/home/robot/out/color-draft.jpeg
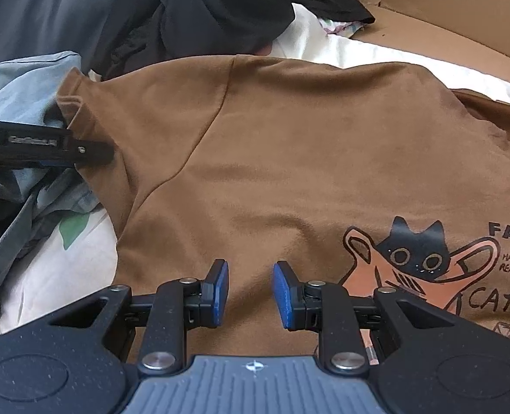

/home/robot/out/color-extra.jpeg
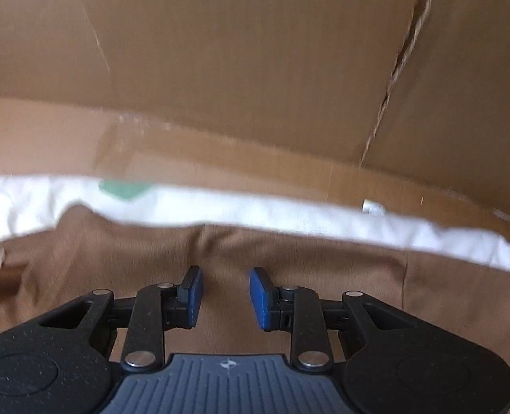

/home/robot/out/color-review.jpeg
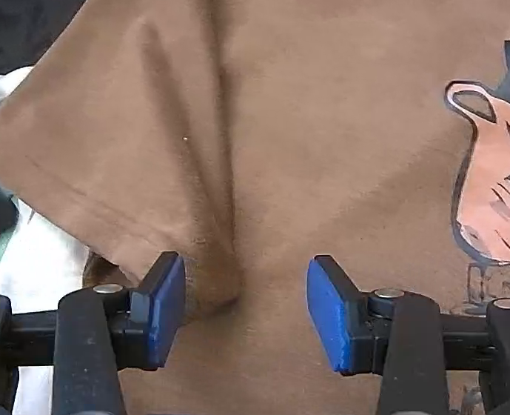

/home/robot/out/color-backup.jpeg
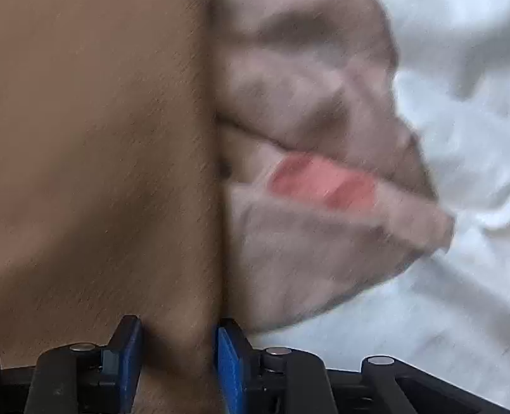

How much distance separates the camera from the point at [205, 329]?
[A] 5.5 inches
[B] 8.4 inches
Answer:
A
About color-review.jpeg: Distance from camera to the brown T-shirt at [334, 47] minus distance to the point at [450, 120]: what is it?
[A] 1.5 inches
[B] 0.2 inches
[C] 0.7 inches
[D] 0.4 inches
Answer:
A
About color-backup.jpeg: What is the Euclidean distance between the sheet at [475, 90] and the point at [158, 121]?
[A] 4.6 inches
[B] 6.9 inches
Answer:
A
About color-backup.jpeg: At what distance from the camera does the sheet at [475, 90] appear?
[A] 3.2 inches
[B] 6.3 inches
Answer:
B
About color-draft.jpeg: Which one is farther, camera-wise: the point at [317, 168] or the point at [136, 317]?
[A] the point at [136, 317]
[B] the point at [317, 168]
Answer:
B
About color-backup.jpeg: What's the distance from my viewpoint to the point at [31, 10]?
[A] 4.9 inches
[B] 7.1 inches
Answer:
B
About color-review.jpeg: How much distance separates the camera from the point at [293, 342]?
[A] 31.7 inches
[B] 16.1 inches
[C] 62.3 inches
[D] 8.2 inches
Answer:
D
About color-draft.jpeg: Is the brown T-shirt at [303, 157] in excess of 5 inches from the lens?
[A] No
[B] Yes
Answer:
B
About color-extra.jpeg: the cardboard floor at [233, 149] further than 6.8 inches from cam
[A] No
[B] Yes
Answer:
B
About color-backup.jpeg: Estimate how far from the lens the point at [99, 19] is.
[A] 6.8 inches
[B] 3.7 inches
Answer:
A
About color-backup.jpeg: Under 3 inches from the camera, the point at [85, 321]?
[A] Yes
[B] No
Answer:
B
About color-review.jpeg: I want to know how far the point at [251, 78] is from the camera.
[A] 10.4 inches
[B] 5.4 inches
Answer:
A
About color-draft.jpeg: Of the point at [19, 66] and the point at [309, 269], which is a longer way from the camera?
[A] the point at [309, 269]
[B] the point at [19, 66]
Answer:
B
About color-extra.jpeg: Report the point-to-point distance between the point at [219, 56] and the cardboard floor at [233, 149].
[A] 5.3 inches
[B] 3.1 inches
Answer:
B
